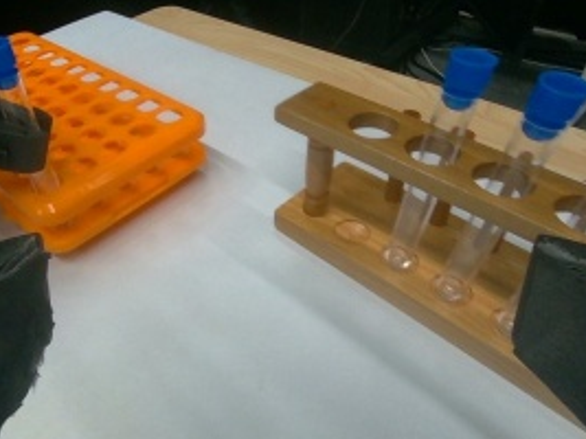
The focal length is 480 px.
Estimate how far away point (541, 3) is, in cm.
134.7
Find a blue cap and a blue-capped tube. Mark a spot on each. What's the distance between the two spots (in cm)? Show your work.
Blue cap: pixel (562, 88), depth ≈ 15.5 cm
Blue-capped tube: pixel (472, 62), depth ≈ 17.2 cm
Difference in the image plane ≈ 2.6 cm
Depth difference = 17.2 − 15.5 = 1.7 cm
Total distance = √(difference in the image plane² + depth difference²) = √(2.6² + 1.7²) = 3.1 cm
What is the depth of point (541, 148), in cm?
16.8
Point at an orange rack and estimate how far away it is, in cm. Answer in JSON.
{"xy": [128, 150], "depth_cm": 28.1}
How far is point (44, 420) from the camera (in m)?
0.215
